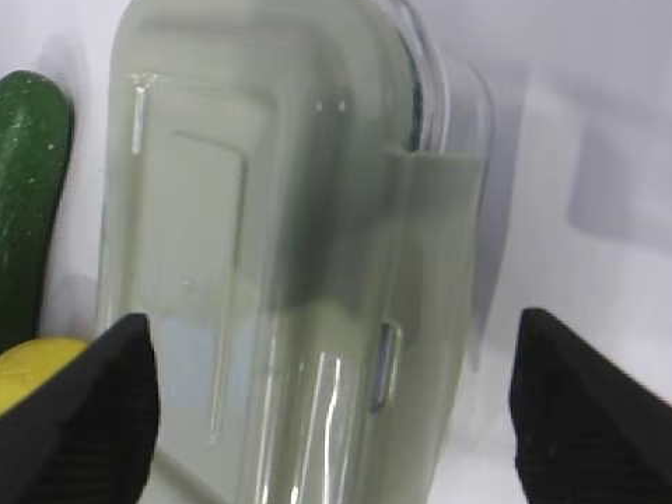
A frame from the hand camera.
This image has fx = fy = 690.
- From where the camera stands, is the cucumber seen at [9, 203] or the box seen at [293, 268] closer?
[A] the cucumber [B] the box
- B
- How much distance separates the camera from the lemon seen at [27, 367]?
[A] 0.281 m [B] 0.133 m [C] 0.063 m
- A
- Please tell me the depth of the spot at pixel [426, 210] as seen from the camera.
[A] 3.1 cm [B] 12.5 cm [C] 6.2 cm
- B
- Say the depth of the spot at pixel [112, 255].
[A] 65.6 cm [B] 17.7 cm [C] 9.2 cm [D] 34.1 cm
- B
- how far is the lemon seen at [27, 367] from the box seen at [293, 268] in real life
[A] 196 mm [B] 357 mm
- A
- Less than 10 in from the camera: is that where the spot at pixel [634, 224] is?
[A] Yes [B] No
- A
